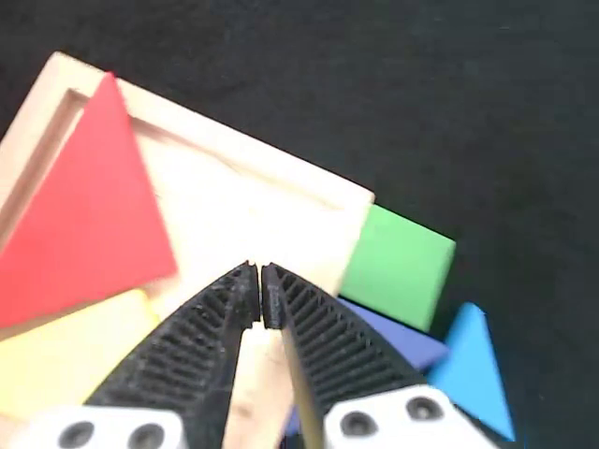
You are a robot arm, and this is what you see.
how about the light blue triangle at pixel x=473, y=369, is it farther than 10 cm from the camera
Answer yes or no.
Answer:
Yes
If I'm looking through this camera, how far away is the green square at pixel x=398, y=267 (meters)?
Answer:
0.153 m
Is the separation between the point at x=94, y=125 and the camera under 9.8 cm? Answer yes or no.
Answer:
No
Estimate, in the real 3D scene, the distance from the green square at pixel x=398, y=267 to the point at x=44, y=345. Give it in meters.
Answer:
0.118 m
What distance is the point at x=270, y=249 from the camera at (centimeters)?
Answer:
15.2 cm
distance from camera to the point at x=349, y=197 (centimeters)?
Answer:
15.3 cm
